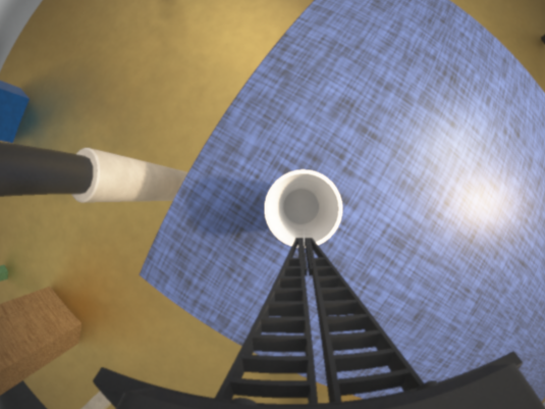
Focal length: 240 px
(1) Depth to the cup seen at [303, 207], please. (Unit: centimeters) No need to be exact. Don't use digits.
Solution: Twenty-nine centimetres
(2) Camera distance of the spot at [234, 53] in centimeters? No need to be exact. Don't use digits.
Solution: One hundred thirteen centimetres
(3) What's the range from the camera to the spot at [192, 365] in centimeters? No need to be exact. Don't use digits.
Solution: One hundred nineteen centimetres
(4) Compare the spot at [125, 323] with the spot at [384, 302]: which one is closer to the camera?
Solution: The spot at [384, 302]
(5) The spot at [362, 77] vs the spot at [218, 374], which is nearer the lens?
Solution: The spot at [362, 77]
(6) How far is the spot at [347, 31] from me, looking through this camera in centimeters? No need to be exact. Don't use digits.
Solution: Twenty-nine centimetres
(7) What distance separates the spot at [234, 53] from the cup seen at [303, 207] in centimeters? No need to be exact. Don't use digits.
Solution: One hundred twenty centimetres
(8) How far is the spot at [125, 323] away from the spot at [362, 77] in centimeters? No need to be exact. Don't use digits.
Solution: One hundred seventy-one centimetres
